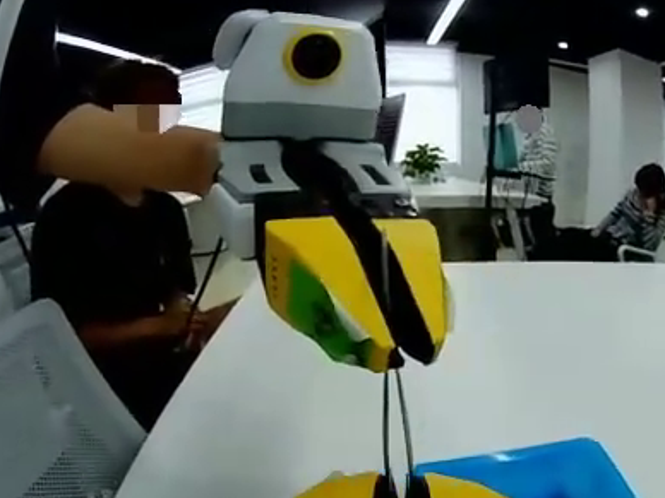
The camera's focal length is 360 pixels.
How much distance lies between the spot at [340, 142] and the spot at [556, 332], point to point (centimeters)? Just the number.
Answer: 38.1
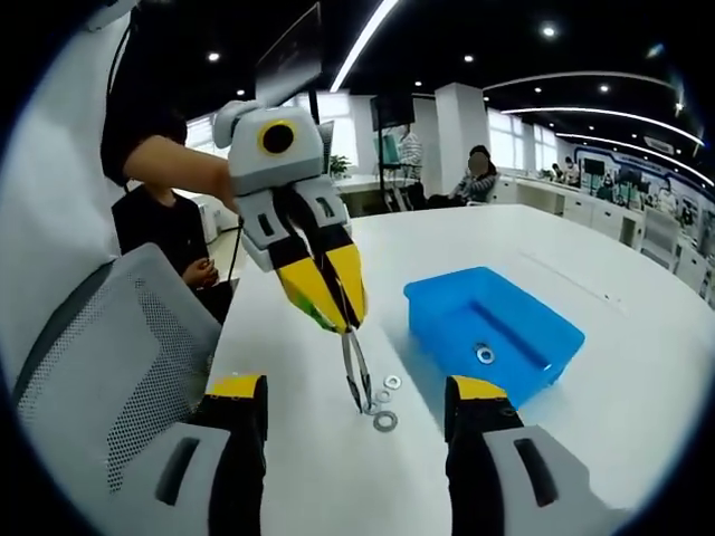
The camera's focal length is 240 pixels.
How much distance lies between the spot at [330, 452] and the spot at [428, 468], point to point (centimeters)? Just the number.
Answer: 7.2
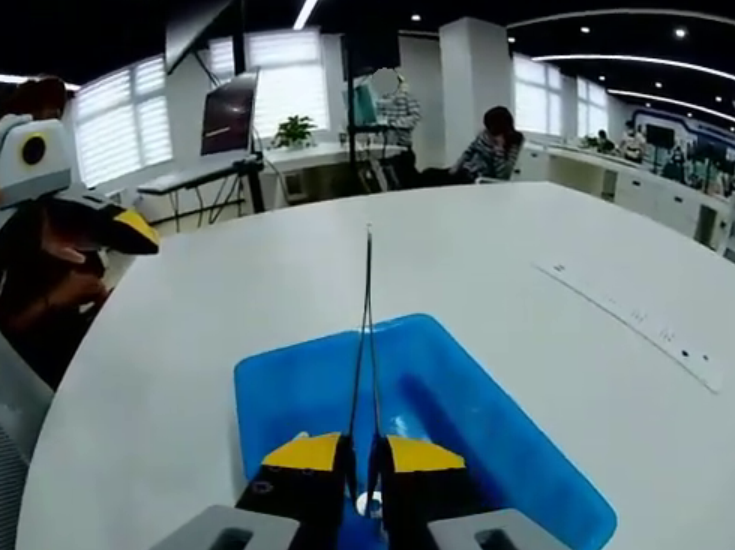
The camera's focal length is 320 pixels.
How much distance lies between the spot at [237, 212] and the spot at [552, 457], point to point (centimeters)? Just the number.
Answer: 386.4
